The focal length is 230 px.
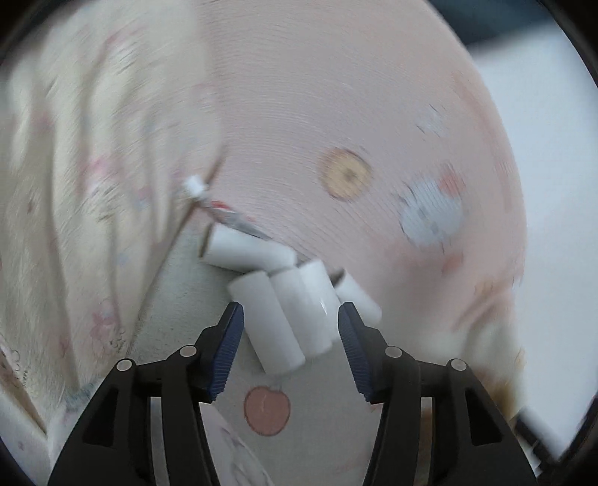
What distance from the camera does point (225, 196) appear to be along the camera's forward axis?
25.9cm

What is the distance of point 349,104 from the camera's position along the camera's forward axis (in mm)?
229

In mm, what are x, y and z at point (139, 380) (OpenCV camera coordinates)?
(-56, 47, 58)

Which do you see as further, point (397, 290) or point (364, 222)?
point (397, 290)

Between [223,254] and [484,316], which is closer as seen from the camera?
[223,254]

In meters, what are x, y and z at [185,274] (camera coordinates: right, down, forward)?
(-0.110, 0.026, 0.213)

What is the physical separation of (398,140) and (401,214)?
0.12 metres

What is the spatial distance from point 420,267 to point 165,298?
44.7 cm

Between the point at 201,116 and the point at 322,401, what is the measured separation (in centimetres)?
34.8

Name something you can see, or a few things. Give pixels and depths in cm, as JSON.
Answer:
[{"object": "paper rolls", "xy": [291, 317], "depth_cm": 24.3}, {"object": "blanket", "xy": [336, 112], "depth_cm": 23.4}]

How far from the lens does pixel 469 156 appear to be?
0.890 ft

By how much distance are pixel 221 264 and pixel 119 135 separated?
6.29 inches

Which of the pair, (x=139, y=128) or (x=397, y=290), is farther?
(x=397, y=290)

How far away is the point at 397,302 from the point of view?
1.438ft

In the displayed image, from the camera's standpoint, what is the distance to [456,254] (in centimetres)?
43.0

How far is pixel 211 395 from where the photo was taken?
6.2cm

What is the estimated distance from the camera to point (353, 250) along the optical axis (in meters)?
0.35

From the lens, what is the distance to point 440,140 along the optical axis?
0.844 ft
